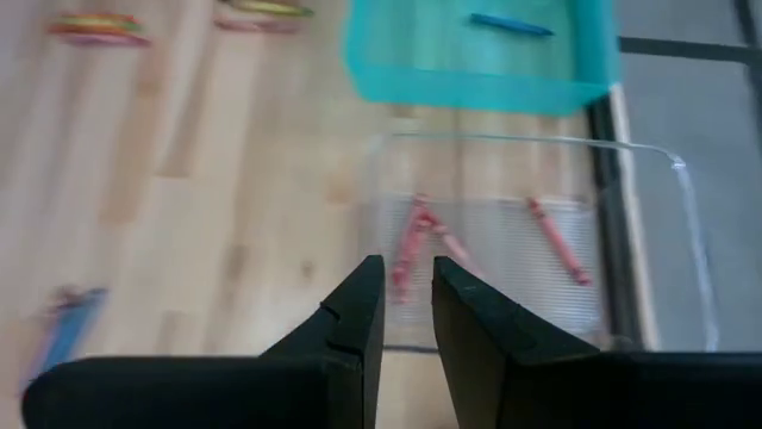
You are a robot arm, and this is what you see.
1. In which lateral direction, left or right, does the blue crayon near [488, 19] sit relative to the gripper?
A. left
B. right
B.
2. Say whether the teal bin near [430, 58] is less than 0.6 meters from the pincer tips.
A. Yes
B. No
A.
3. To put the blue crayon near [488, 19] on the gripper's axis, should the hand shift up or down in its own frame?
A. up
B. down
A.
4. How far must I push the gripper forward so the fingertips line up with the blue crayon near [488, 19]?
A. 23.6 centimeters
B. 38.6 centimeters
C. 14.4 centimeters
B.
